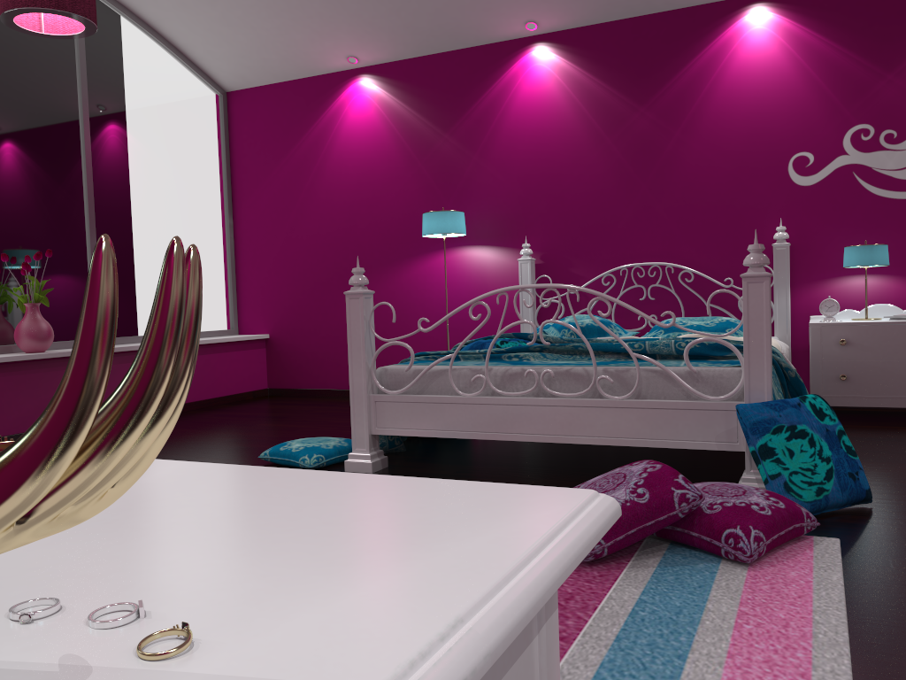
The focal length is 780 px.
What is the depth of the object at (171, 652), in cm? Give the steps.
Opposite edges: (137, 654), (192, 635)
Real span ≈ 2.2 cm
Apparent span = sqrt((192 - 137)^2 + (654 - 635)^2) = 58 px
Depth = focal length * real span / apparent span = 780 * 2.2 / 58 = 29.6 cm
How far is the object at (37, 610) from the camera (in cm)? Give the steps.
Opposite edges: (8, 617), (60, 604)
Real span ≈ 2.3 cm
Apparent span = sqrt((60 - 8)^2 + (617 - 604)^2) = 54 px
Depth = focal length * real span / apparent span = 780 * 2.3 / 54 = 33.2 cm
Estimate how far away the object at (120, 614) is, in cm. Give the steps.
Opposite edges: (87, 621), (144, 609)
Real span ≈ 2.4 cm
Apparent span = sqrt((144 - 87)^2 + (621 - 609)^2) = 58 px
Depth = focal length * real span / apparent span = 780 * 2.4 / 58 = 32.3 cm
